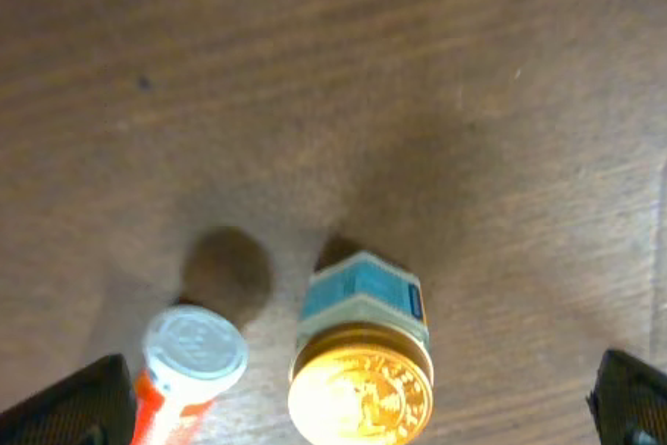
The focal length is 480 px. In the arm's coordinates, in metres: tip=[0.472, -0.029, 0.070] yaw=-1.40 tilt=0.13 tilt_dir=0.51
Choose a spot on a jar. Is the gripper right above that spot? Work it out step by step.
Jar: at (362, 364)
Spot straight below the gripper: (376, 233)
Offset right in the picture: about -0.002 m
Offset up in the picture: about -0.018 m
Picture right, in the arm's axes = (cos(yaw), sin(yaw)) = (cos(-1.40), sin(-1.40)) = (0.170, -0.985)
Picture up, in the arm's axes = (-sin(yaw), cos(yaw)) = (0.985, 0.170)
Move = offset right * picture right + offset up * picture up = -0.002 * (0.170, -0.985) + (-0.018) * (0.985, 0.170) = (-0.018, -0.001) m
New position = tip + move = (0.472, -0.029) + (-0.018, -0.001) = (0.454, -0.030) m
Distance to move = sqrt((-0.018)^2 + (-0.001)^2) = 0.018 m
Lined up (within 0.02 m)? 0.018 < 0.02, so yes
